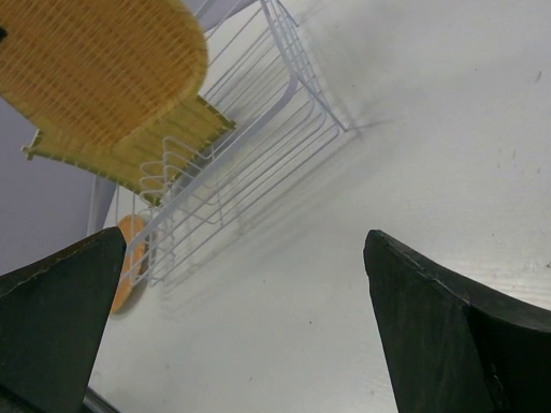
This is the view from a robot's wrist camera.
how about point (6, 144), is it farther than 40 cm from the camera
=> Yep.
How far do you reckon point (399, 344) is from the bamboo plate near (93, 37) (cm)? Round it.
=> They're about 39 cm apart.
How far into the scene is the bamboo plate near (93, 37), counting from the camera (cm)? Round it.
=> The bamboo plate near (93, 37) sits about 38 cm away.
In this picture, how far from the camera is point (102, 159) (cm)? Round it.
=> Maybe 60 cm.
